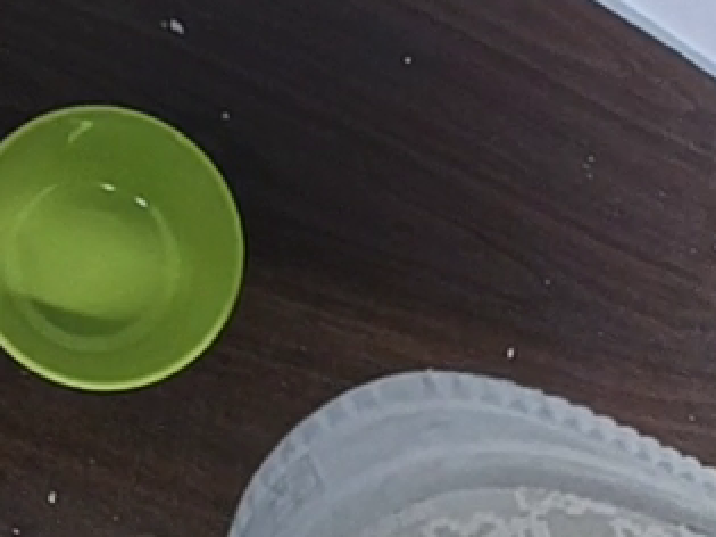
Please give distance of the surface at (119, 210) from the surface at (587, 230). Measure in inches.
Close to 11.4 in.
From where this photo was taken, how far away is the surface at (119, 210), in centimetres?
About 32.3 cm.
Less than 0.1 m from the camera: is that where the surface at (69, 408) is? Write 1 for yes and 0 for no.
0
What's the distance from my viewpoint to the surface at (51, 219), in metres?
That's 0.309 m.
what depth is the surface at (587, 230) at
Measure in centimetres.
About 47.0 cm from the camera.
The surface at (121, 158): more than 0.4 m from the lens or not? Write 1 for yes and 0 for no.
0
